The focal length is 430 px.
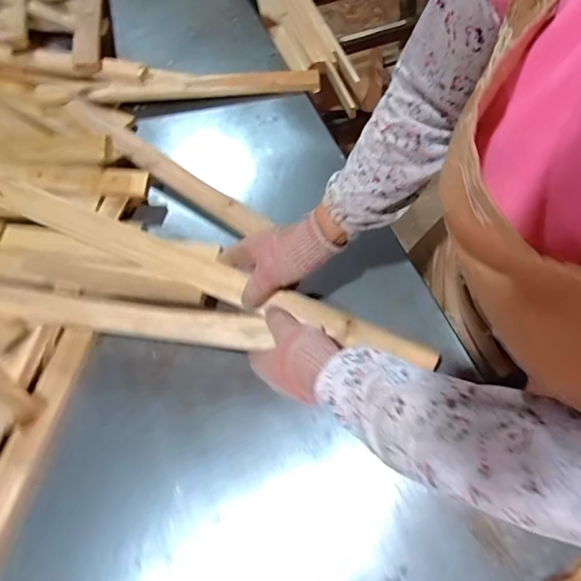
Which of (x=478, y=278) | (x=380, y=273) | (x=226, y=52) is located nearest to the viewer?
(x=478, y=278)

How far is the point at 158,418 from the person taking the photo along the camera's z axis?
574mm

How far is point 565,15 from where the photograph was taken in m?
0.162

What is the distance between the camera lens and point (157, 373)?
1.961 ft

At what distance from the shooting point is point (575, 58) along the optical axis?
15.8 cm

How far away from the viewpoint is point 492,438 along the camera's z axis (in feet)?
0.987

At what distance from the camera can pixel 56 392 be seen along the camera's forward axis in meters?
0.589

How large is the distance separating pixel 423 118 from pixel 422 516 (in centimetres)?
42.7

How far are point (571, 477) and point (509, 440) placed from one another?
0.069 m

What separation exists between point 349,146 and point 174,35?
0.753 m

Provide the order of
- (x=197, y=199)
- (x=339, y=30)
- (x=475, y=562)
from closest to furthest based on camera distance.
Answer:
(x=475, y=562), (x=197, y=199), (x=339, y=30)

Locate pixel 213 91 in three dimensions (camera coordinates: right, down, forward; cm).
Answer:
(-13.6, -36.9, 78.3)

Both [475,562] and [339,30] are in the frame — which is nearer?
[475,562]

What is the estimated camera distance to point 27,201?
61.2 cm

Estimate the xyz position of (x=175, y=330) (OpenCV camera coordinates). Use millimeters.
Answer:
(-132, 46, 553)

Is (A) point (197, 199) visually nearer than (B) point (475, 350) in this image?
No

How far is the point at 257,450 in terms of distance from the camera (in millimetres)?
560

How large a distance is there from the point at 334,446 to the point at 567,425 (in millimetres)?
323

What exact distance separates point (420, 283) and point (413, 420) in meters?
0.275

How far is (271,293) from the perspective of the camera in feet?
1.747

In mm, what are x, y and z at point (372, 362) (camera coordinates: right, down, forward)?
(81, 68, 410)

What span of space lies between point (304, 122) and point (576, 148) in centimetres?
66.8

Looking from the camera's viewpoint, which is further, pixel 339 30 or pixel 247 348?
pixel 339 30
